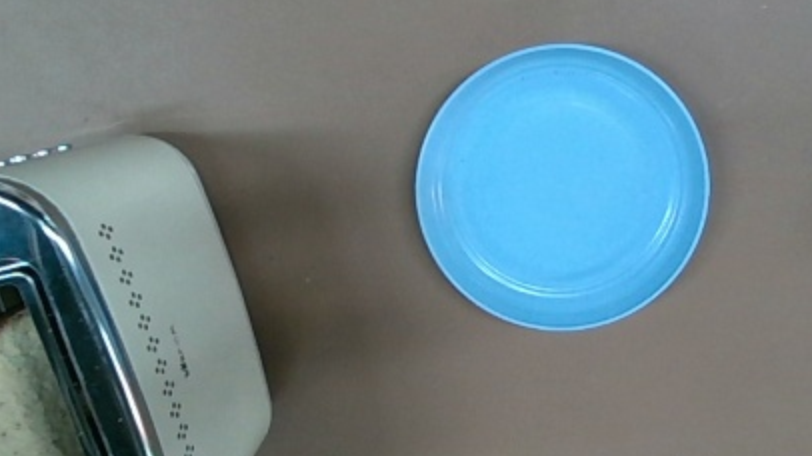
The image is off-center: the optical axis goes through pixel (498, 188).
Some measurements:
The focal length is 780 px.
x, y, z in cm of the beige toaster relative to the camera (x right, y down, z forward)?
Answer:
(-19.4, 5.2, 43.5)
